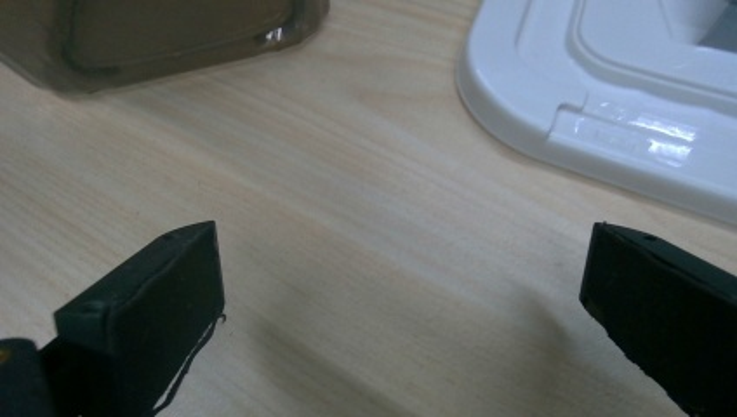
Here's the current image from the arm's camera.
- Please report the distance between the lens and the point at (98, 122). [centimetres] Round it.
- 15 centimetres
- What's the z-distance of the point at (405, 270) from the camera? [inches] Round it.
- 4 inches
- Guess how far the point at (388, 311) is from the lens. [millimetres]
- 108 millimetres
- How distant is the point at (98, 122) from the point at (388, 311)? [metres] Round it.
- 0.13 metres
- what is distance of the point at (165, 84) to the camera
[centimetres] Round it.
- 15 centimetres
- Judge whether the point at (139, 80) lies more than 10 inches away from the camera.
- no
